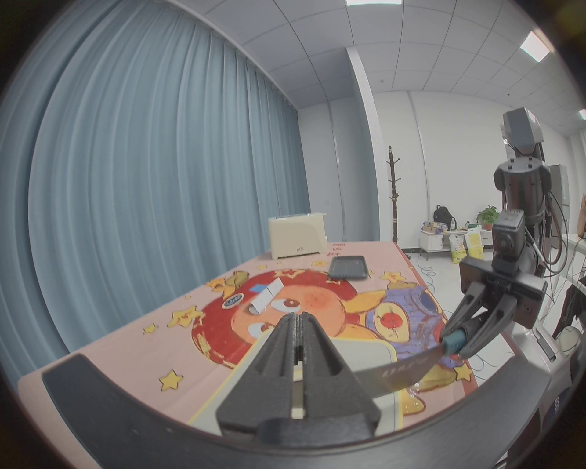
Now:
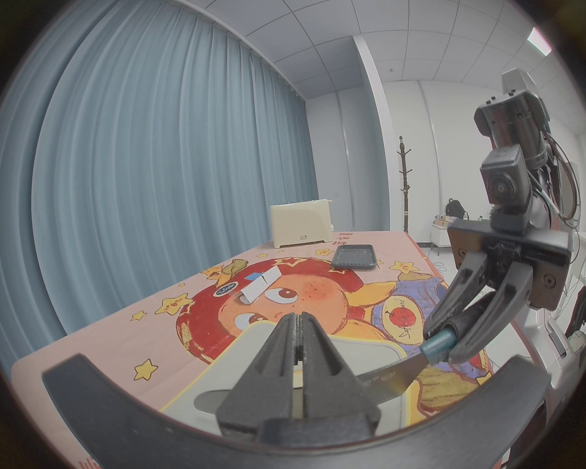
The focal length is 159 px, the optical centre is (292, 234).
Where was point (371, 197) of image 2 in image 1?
[361, 204]
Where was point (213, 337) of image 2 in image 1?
[231, 346]
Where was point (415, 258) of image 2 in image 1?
[403, 268]
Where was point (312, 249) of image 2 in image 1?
[309, 260]
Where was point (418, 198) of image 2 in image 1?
[407, 205]
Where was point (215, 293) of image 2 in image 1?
[223, 305]
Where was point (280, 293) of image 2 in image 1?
[285, 303]
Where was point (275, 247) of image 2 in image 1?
[273, 259]
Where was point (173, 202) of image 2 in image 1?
[170, 212]
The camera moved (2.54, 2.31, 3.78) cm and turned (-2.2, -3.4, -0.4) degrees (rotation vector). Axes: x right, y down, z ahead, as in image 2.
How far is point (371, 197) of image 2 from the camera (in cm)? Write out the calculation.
Same point in image 1: (361, 204)
Lens distortion: too large to triangulate
Depth ≈ 248.0 cm
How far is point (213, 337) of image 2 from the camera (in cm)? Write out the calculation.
Same point in image 1: (231, 346)
Lens distortion: too large to triangulate
Depth ≈ 18.4 cm
